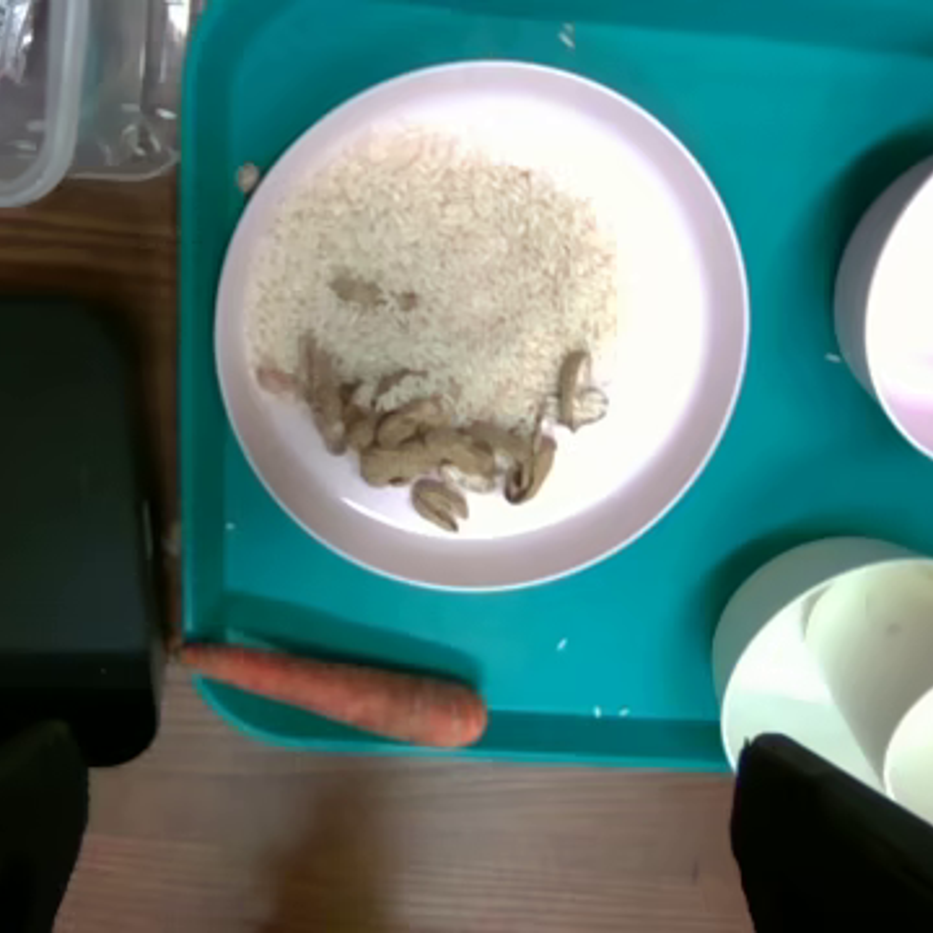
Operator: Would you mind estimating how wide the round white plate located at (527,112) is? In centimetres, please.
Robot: about 18.5 cm
